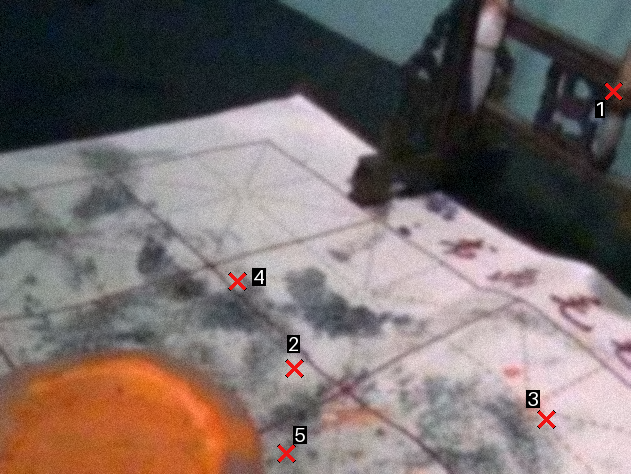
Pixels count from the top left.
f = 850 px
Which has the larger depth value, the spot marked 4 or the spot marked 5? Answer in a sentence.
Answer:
Of the two, the spot marked 4 and the spot marked 5, the farther is the spot marked 4.
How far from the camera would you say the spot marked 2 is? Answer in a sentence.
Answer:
By my estimate, the spot marked 2 is 33.0 centimeters from the camera.
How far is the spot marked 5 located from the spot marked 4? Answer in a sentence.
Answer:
The direct distance between the spot marked 5 and the spot marked 4 works out to 10.6 centimeters.
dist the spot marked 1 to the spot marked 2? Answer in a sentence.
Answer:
The spot marked 1 and the spot marked 2 are 17.3 centimeters apart.
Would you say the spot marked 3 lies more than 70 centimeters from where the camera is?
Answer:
no
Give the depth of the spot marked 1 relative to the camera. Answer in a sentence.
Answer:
The spot marked 1 is at a depth of 35.1 centimeters.
